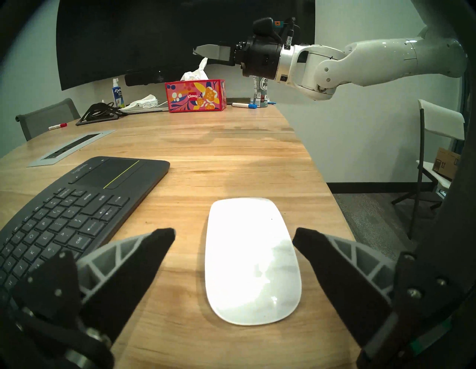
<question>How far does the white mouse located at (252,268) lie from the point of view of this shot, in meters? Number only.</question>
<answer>0.114</answer>
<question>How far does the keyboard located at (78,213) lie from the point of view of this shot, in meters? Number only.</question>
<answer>0.145</answer>
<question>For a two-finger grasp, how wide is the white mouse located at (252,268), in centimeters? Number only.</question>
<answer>6.2</answer>
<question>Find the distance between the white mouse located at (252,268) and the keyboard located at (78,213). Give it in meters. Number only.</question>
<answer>0.160</answer>
